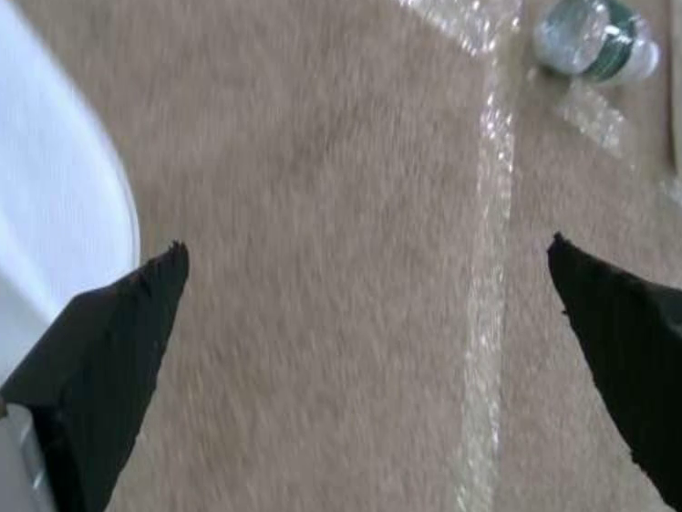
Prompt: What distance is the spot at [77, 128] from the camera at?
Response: 22.3 cm

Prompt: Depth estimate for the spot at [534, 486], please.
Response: 36.8 cm

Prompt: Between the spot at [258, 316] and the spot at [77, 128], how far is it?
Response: 12.2 cm

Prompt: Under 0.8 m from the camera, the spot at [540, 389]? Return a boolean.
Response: True

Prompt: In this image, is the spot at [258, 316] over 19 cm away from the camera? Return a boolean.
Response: True

